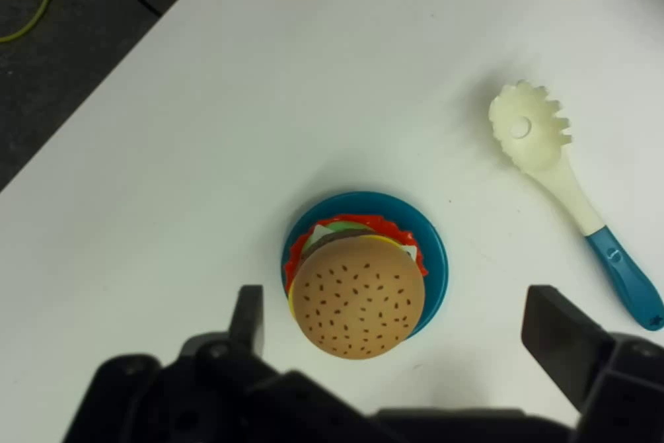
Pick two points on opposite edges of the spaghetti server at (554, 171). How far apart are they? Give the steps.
Physical size ≈ 14.9 cm
Edges: (507, 84), (631, 316)
Size in the image = √((631 − 507)² + (316 − 84)²) = 263 px
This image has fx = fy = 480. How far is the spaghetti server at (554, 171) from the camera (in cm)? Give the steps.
Distance from the camera = focal length × physical size / size in the image = 480 × 14.9 / 263 = 27.2 cm
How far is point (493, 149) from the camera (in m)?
0.276
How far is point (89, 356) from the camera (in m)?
0.347
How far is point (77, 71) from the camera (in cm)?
113.0
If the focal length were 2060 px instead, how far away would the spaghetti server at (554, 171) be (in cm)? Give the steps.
Distance from the camera = focal length × physical size / size in the image = 2060 × 14.9 / 263 = 116.7 cm
